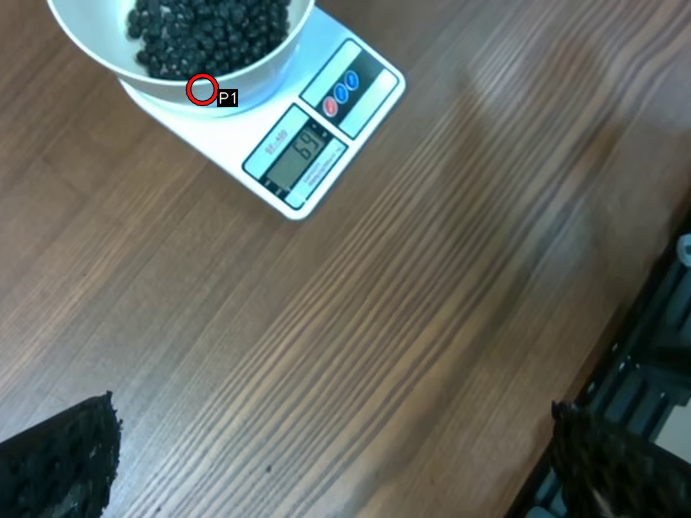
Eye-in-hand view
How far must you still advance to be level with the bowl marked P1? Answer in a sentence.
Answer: Only counting the approach direction, the bowl marked P1 is forward of the fingertip plane by 229 mm.
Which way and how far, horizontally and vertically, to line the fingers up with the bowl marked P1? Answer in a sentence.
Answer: To face the bowl marked P1 head-on, the hand should translate 87 mm to the left and 41 mm up.
